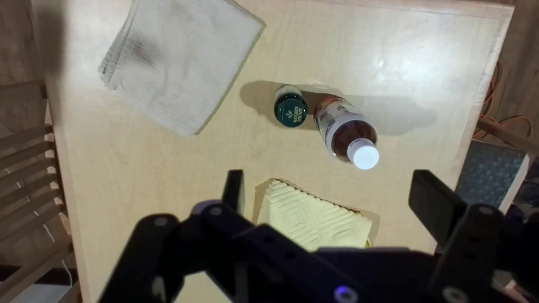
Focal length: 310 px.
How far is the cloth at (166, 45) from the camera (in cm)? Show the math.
True size ≈ 18.8 cm
Edges: (124, 22), (231, 82)
Size in the image = √((231 − 124)² + (82 − 22)²) = 123 px
Distance from the camera = focal length × true size ÷ size in the image = 310 × 18.8 ÷ 123 = 47.4 cm
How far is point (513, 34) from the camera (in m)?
1.231
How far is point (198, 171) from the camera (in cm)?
57.8
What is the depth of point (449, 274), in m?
0.076
